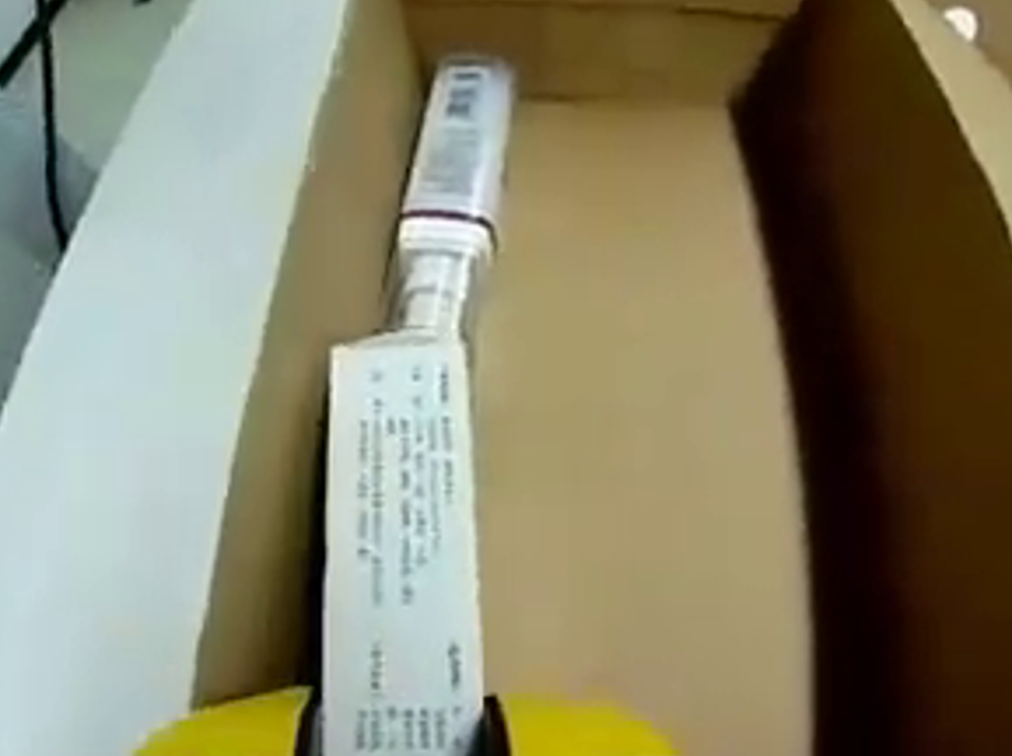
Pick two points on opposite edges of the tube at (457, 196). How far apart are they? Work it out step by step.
Physical size ≈ 2.7 cm
Edges: (409, 189), (499, 202)
Size in the image = √((499 − 409)² + (202 − 189)²) = 91 px
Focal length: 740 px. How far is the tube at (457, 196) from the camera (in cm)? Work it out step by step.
Depth = focal length × physical size ÷ size in the image = 740 × 2.7 ÷ 91 = 22.0 cm
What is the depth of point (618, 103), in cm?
26.2
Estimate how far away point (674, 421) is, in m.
0.20
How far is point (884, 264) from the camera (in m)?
0.17
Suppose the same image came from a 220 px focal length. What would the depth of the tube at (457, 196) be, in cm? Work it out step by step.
Depth = focal length × physical size ÷ size in the image = 220 × 2.7 ÷ 91 = 6.5 cm
